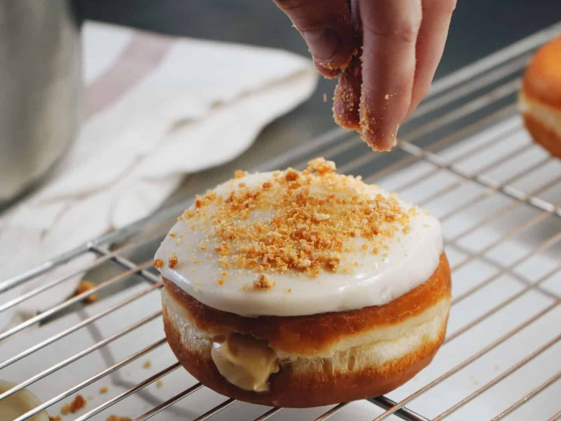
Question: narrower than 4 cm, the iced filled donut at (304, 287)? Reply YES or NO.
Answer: NO

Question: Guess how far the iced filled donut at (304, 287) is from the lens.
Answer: Roughly 0.423 m.

